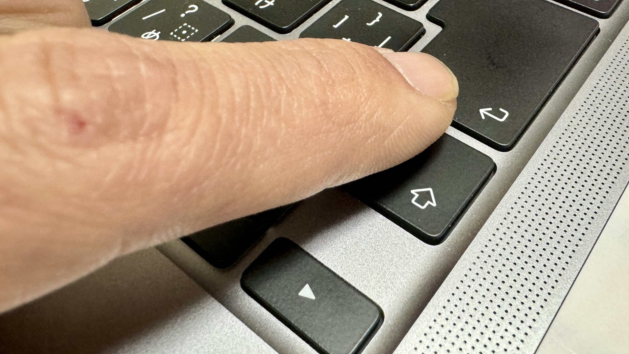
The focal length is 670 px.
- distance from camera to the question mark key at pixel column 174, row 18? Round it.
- About 12 cm.
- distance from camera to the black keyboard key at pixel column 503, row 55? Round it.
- About 11 cm.
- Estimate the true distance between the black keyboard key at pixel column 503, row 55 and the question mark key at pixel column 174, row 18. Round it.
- About 6 cm.
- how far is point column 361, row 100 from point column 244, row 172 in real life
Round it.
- About 2 cm.
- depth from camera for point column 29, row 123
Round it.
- About 7 cm.
